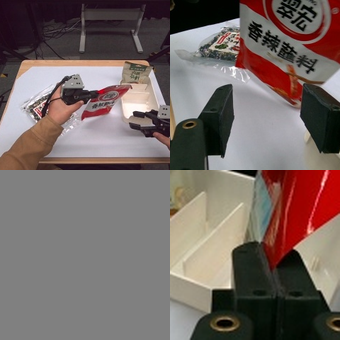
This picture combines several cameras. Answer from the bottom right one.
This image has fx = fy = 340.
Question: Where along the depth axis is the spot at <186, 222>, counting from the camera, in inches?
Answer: Somewhere near 15.5 in.

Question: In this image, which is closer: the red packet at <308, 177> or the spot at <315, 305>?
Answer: Pretty sure it's the spot at <315, 305>.

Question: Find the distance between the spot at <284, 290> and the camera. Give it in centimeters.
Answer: Approximately 8.8 cm.

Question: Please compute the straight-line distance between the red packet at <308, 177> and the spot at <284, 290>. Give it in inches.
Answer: My estimate is 1.5 in.

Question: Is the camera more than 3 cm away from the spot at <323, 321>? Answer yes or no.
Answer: Yes

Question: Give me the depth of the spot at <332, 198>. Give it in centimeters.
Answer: 10.0 cm from the camera.

